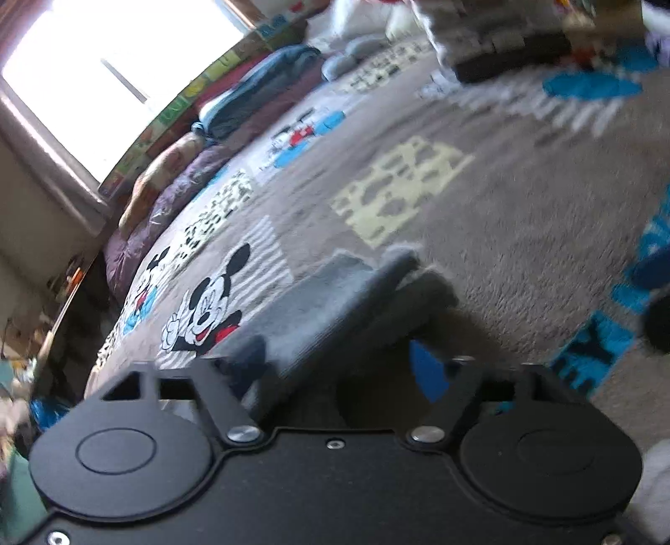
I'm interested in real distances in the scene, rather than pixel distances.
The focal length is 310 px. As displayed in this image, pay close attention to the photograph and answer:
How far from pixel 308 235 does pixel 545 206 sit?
0.25 meters

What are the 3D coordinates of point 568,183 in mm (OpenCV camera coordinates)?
(173, -65, 179)

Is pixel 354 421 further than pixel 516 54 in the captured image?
No

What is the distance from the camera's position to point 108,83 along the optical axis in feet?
3.65

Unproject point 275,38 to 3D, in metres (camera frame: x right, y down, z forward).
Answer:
(-0.309, -1.171, 1.242)

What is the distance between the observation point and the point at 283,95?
40.39 inches

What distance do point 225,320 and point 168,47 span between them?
1688 millimetres

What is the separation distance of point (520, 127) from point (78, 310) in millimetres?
2291

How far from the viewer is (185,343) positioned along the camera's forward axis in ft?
1.29

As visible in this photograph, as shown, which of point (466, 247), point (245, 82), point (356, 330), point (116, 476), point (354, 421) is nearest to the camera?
point (116, 476)

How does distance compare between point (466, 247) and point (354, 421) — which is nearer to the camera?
point (354, 421)

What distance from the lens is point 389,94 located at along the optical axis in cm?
49.0

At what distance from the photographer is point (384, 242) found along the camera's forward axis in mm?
268

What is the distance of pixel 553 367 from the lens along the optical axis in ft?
0.42

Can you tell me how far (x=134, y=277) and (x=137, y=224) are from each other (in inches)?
10.23

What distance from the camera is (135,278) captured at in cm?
98.5

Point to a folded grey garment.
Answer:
(335,302)

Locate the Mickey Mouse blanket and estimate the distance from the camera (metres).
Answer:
[523, 218], 0.192 metres

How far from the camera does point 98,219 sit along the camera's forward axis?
129.4cm
